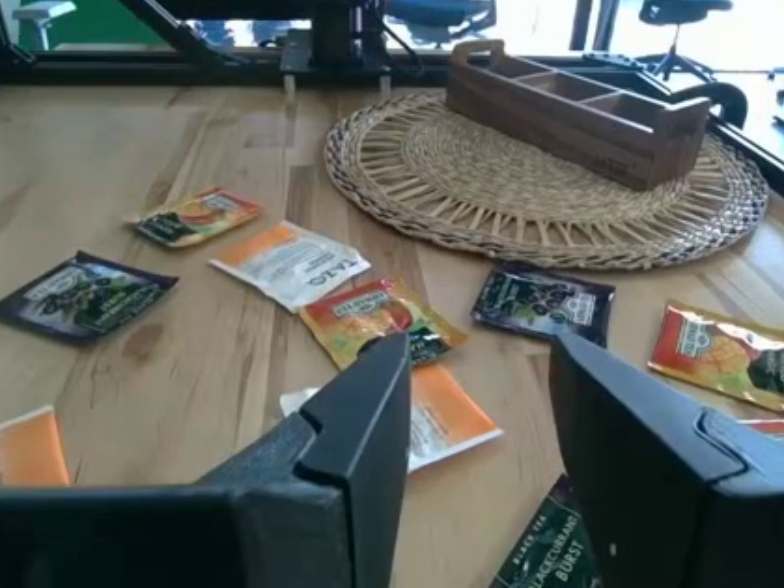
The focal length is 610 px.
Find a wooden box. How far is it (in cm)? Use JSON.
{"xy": [631, 137], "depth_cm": 47.5}
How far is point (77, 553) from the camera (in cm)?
3.5
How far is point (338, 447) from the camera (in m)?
0.065
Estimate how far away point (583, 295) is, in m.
0.361
